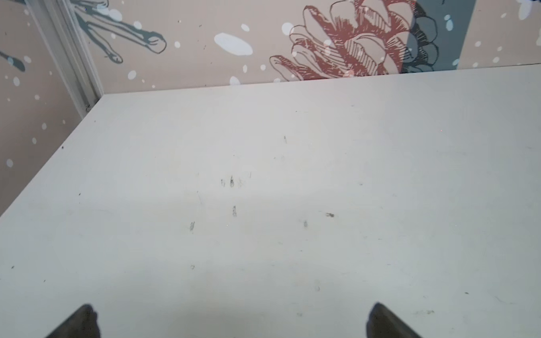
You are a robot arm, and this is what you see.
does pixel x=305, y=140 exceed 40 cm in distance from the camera No
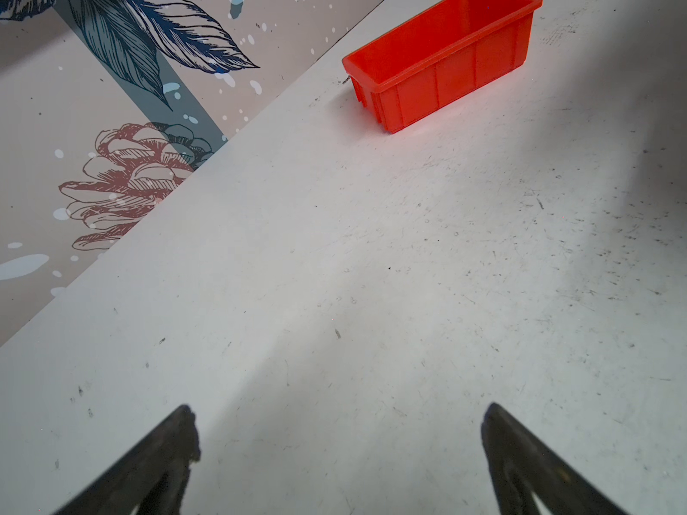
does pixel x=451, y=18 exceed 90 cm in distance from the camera No
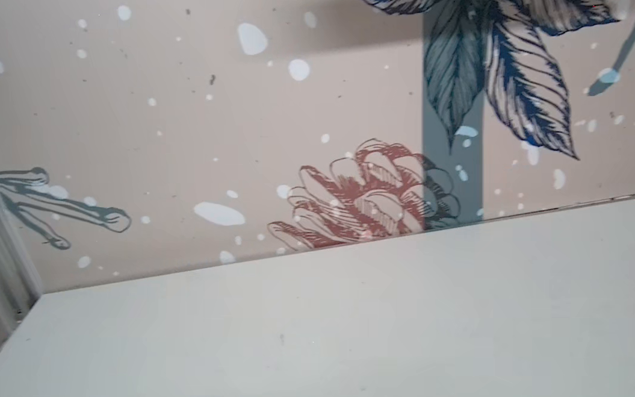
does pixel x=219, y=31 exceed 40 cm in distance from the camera Yes
